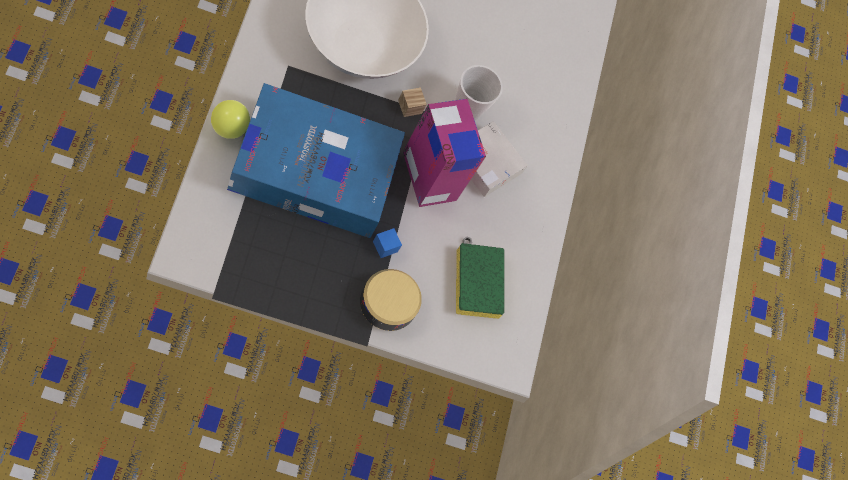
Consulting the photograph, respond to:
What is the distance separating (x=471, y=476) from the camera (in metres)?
2.59

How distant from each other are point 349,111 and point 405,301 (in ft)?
1.07

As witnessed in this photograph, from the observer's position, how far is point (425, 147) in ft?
6.05

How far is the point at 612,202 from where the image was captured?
2.43 meters

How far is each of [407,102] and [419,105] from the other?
0.063 feet

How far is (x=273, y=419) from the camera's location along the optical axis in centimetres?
253.1

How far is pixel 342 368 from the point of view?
2.61 m

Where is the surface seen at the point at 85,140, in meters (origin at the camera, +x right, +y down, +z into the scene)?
(-0.708, -0.208, 2.657)

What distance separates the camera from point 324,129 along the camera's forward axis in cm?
185.3

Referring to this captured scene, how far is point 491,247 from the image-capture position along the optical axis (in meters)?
1.89

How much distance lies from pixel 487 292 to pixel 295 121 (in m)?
0.38

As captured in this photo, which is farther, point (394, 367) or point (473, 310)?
point (394, 367)

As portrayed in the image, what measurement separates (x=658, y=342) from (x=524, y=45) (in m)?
0.53

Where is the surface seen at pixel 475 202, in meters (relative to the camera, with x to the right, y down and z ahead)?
(0.079, -0.057, 1.941)

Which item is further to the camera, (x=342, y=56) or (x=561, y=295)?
(x=561, y=295)

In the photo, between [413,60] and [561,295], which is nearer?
[413,60]

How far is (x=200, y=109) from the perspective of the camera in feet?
9.02
